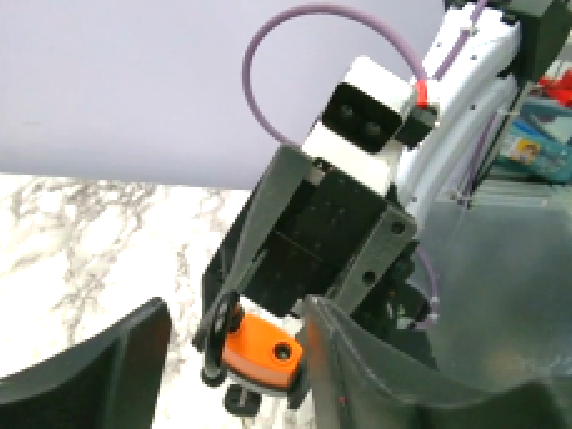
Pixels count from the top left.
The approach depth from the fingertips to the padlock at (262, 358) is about 0.5cm.
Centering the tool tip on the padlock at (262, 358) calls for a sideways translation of 1.0cm right.
